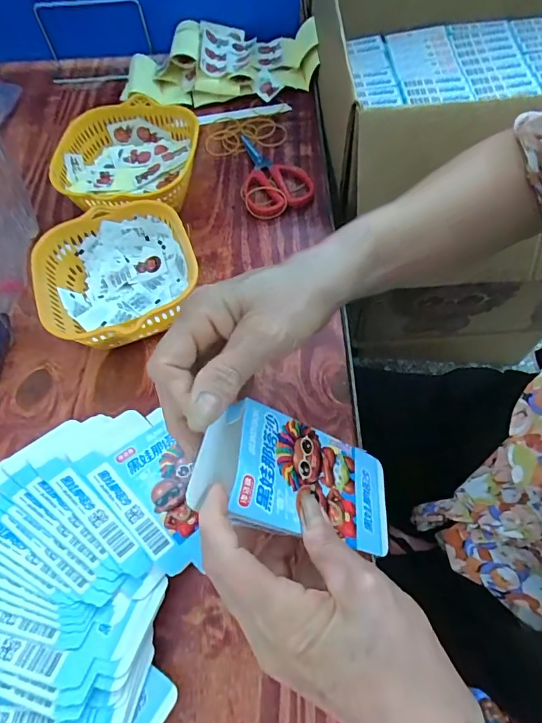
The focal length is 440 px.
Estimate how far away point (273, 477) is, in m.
0.253
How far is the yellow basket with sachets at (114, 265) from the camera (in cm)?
40.9
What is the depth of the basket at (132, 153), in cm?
48.0
